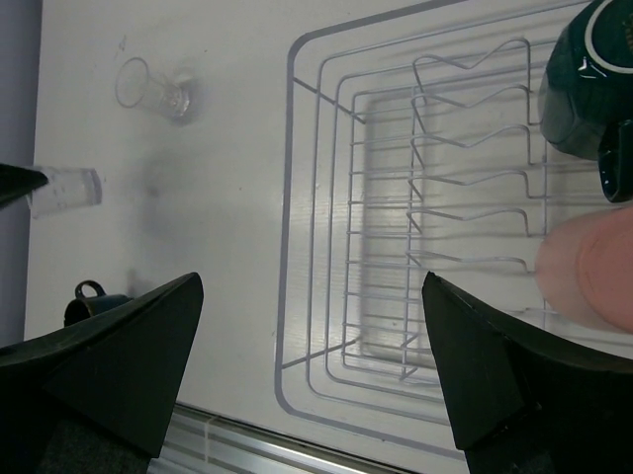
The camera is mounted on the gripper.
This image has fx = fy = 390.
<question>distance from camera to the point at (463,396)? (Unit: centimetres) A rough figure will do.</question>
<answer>10 centimetres.</answer>
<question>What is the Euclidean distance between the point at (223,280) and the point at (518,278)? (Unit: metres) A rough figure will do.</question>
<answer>0.33 metres.</answer>
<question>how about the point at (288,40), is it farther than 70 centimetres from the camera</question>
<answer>No.</answer>
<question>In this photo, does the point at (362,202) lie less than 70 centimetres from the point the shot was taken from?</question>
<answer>Yes.</answer>
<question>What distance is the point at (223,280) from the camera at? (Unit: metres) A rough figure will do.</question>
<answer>0.49 metres.</answer>
